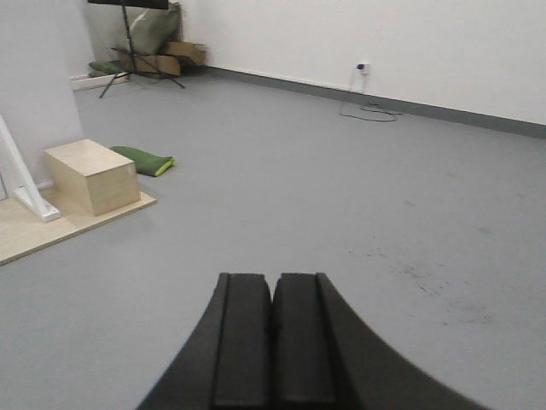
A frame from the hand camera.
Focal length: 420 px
The surface at (401, 165) lies at a distance from the surface at (485, 87) of about 1.15 m.
Between the surface at (137, 390) and the surface at (175, 178), the nearer to the camera turns out to be the surface at (137, 390).
In this photo, of the surface at (386, 100) and the surface at (401, 165), the more distant one is the surface at (386, 100).
The z-distance from the camera to the surface at (527, 140) is 2.95 m.
